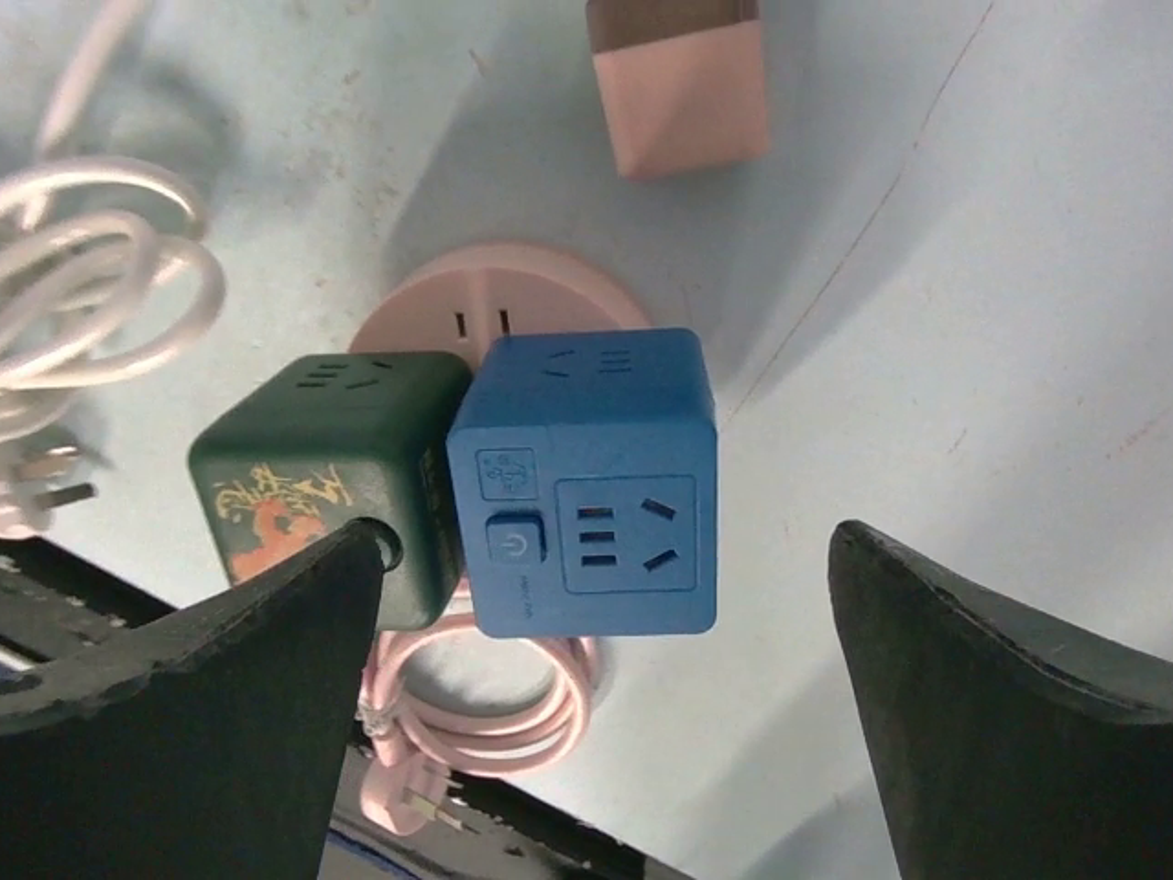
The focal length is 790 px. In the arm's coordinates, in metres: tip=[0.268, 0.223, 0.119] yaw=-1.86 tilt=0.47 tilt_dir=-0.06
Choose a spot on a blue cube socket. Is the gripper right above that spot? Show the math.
Blue cube socket: pixel (585, 435)
Spot straight below the gripper: (616, 474)
Offset right in the image ≈ -0.007 m
Offset up in the image ≈ 0.009 m
Image right, in the arm's axes = (cos(yaw), sin(yaw)) = (cos(-1.86), sin(-1.86)) = (-0.285, -0.958)
Image up, in the arm's axes = (-sin(yaw), cos(yaw)) = (0.958, -0.285)
Move = offset right × image right + offset up × image up = -0.007 × (-0.285, -0.958) + 0.009 × (0.958, -0.285) = (0.011, 0.004) m
New position = tip + move = (0.268, 0.223) + (0.011, 0.004) = (0.279, 0.227) m
Distance to move = √(0.011² + 0.004²) = 0.012 m
Lined up (within 0.02 m)? 0.012 < 0.02, so yes
